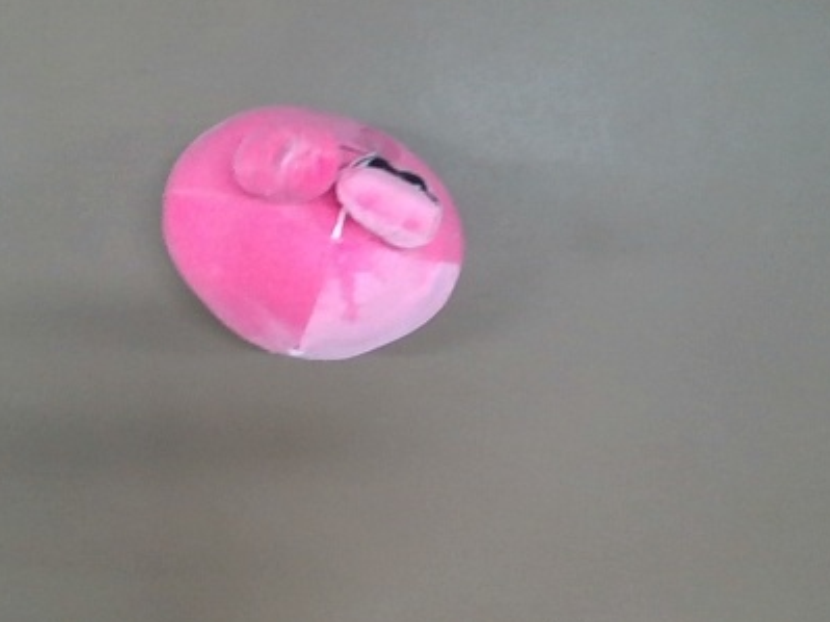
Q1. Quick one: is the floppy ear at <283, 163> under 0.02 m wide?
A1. No.

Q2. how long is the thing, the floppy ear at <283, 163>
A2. Around 0.06 m.

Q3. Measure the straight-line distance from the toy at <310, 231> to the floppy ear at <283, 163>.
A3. Around 0.04 m.

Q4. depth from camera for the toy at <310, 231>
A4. Around 0.44 m.

